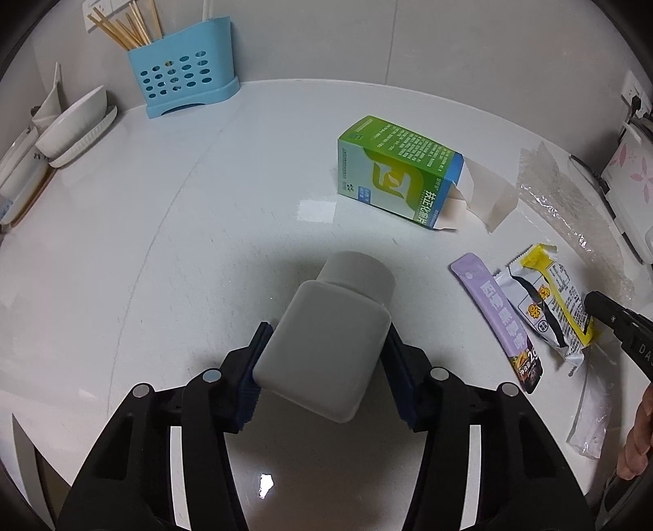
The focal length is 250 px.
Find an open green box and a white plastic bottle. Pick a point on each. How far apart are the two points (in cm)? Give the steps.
Open green box: pixel (400, 172), depth ~ 13.1 cm
White plastic bottle: pixel (327, 339), depth ~ 8.4 cm
Gap across the image ~ 9.0 cm
Depth gap = 13.1 - 8.4 = 4.7 cm
Distance = sqrt(gap across the image**2 + depth gap**2) = sqrt(9.0**2 + 4.7**2) = 10.2 cm
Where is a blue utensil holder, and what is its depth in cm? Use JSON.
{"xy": [184, 78], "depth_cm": 23.1}
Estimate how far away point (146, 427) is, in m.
0.04
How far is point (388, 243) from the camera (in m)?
0.16
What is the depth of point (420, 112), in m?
0.26
